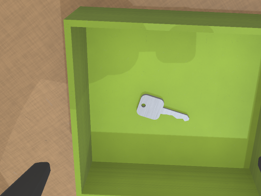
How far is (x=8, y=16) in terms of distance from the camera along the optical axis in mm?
304

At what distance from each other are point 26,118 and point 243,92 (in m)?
0.210

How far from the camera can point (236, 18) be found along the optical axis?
264 mm

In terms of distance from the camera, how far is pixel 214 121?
0.325 metres

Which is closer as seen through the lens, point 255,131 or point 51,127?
point 255,131

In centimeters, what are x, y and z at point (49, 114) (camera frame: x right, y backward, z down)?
(-7.8, -34.2, 1.6)

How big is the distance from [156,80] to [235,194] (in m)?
0.126

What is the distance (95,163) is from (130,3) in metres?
0.163

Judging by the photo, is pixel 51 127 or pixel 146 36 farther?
pixel 51 127

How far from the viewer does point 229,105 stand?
317 millimetres

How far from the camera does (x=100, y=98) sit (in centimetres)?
32.6

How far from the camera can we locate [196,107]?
0.321m

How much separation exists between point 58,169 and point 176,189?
129 mm

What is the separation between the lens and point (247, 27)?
0.238m

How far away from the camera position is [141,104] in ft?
1.054

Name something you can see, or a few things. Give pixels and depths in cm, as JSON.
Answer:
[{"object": "bin", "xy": [189, 81], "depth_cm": 31.0}, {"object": "key", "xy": [156, 108], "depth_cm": 32.2}]

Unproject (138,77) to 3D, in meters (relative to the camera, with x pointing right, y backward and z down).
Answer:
(0.008, -0.314, -0.018)
